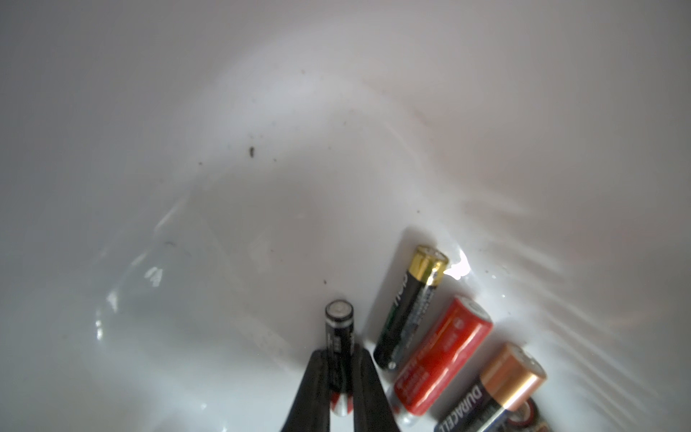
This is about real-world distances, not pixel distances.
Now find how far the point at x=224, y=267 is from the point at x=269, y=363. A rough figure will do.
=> Around 4 cm.
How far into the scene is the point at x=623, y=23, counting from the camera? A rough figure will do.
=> Around 6 cm.
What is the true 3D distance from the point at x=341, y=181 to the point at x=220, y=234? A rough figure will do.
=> Around 4 cm.
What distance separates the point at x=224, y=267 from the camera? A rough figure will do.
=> Around 8 cm.
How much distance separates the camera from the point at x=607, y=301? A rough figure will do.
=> Around 8 cm.
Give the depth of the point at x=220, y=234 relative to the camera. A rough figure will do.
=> Around 8 cm.
